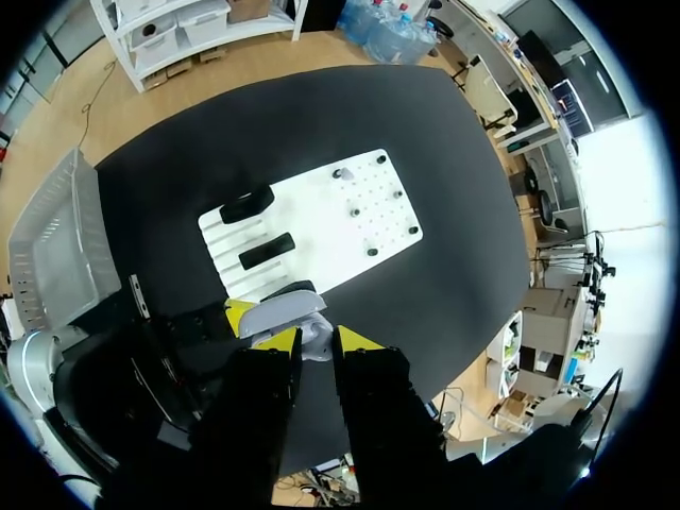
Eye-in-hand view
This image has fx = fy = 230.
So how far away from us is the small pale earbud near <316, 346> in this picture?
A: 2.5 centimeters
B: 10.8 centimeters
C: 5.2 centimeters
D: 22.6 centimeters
B
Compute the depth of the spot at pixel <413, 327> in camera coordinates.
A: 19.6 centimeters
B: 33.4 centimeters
B
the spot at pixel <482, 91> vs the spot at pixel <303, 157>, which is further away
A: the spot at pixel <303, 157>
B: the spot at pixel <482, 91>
B
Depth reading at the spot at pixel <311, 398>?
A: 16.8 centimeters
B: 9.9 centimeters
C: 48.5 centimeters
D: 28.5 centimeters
D
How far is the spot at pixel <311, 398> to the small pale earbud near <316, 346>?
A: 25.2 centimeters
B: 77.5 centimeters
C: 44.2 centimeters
A
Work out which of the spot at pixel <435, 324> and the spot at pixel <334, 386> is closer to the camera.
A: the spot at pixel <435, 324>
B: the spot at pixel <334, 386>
B
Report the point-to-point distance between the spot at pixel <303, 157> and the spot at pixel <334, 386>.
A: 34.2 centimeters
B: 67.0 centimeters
A
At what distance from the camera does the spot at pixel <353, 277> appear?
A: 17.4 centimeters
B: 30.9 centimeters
B
